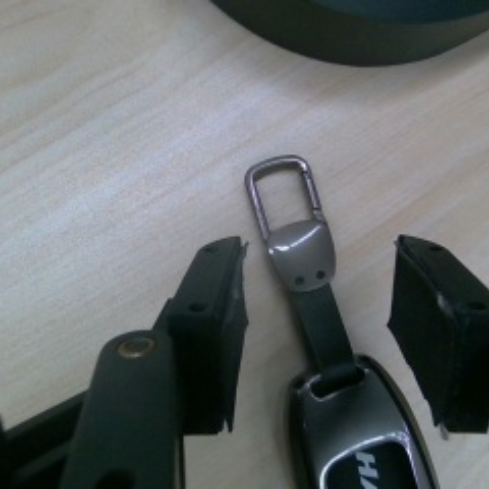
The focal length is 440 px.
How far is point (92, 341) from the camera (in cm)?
13.3
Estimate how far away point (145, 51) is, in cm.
13.8
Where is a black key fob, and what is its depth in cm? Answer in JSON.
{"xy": [357, 443], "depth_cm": 12.4}
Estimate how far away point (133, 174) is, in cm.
13.7
